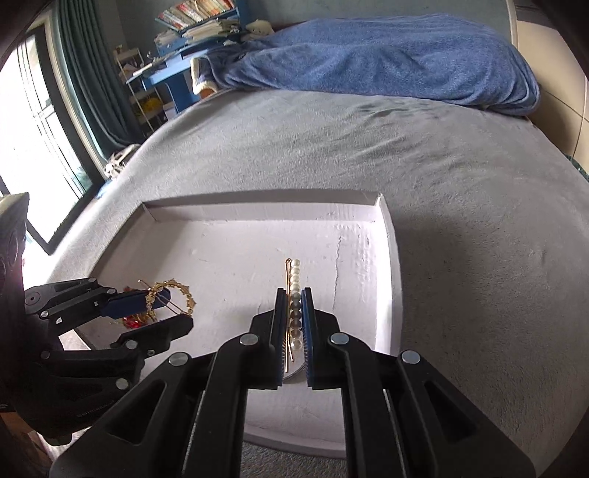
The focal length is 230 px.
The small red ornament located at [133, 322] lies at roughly 16.8 cm from the camera.
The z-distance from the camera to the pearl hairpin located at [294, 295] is 12.5 cm.
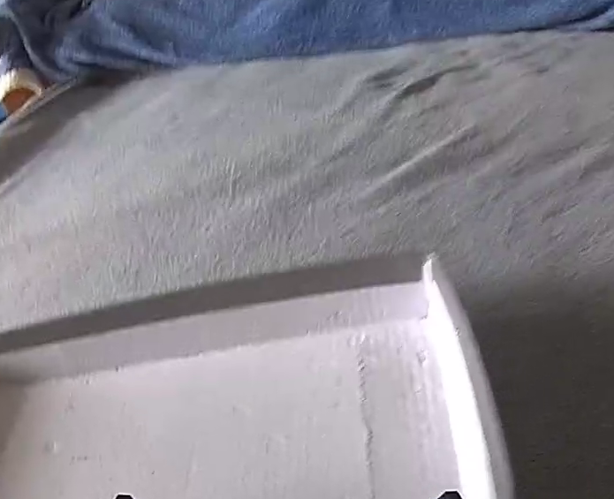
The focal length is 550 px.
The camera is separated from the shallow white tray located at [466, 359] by 17.1 cm.
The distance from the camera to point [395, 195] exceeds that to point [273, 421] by 14.3 cm.
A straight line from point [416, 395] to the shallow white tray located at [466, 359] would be 3.9 cm long.
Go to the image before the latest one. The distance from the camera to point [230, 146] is 39.6 cm.
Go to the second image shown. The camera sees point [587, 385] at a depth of 19.3 cm.
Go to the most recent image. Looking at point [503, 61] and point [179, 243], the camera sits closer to point [179, 243].
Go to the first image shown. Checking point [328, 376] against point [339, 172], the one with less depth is point [328, 376].
